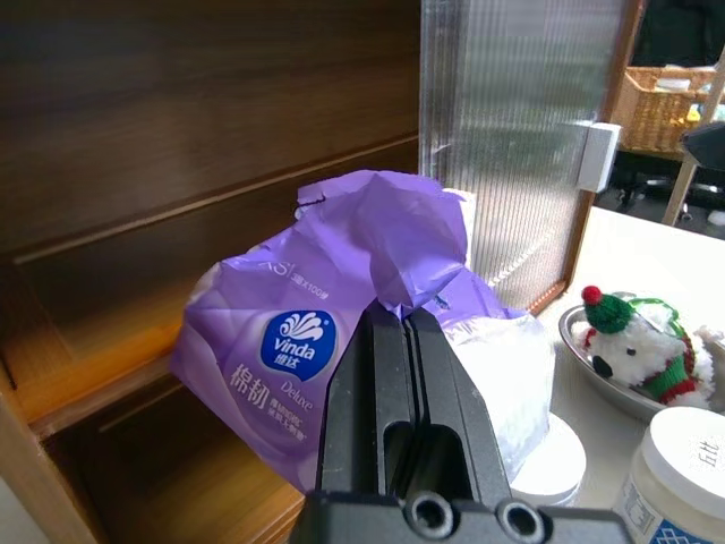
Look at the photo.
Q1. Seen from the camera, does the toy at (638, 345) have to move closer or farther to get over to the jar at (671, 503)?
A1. closer

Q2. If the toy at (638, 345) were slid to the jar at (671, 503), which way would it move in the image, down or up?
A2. down

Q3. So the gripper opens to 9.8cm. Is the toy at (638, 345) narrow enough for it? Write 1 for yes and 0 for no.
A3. 1

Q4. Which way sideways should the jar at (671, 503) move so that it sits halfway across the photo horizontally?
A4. left

